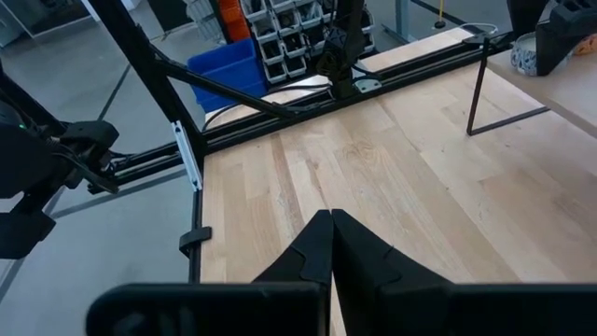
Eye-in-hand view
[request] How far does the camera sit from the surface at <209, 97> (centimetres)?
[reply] I'd say 222.5 cm.
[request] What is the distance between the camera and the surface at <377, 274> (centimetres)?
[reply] Depth: 6.1 cm.
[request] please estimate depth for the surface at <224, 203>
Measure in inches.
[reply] Depth: 22.8 in.
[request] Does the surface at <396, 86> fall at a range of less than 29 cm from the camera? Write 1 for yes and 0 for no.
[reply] 0
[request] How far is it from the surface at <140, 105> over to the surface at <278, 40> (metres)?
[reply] Looks like 1.620 m.
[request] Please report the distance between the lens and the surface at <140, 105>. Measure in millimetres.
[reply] The surface at <140, 105> sits about 2921 mm away.
